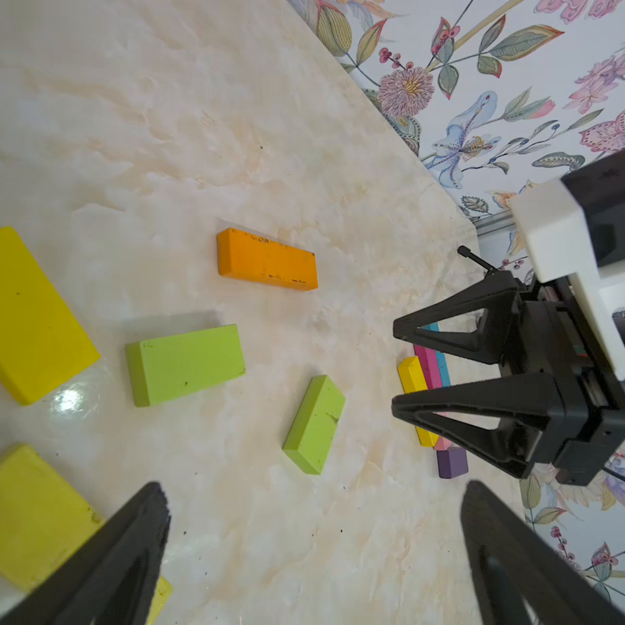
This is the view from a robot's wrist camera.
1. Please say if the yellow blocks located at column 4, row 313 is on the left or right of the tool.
Left
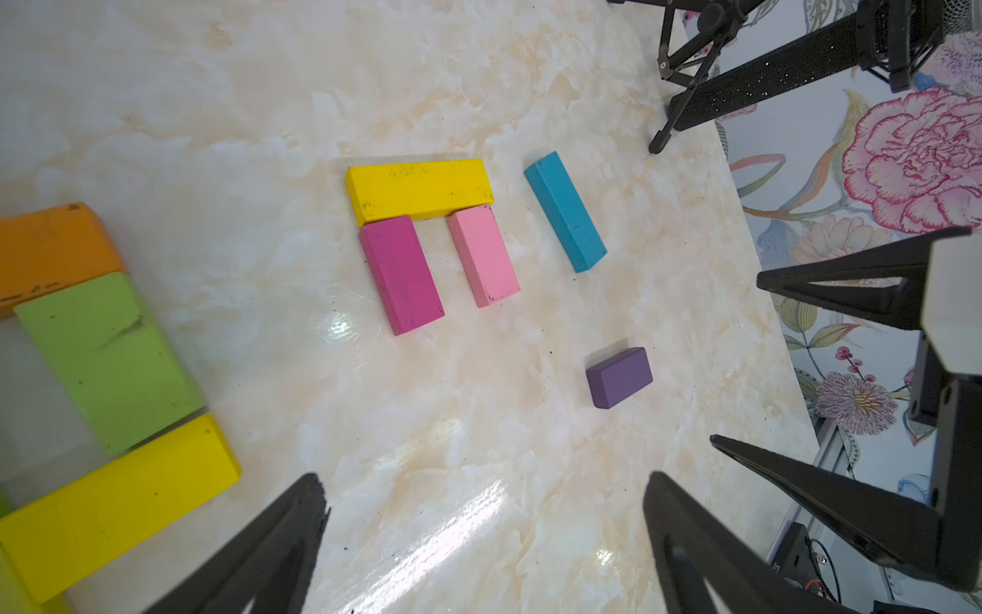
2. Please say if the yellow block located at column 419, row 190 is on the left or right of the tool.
Left
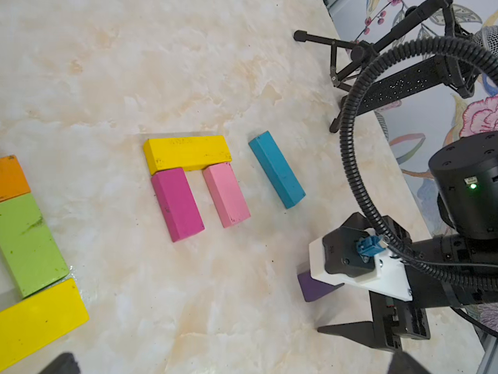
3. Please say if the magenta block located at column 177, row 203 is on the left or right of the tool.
Left
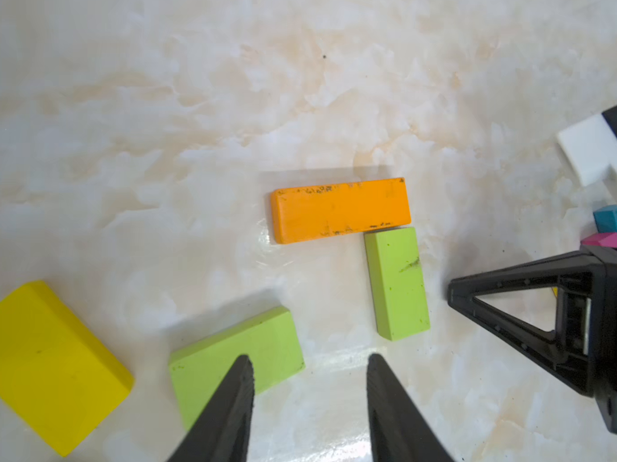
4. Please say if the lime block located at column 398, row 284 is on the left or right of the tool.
Right
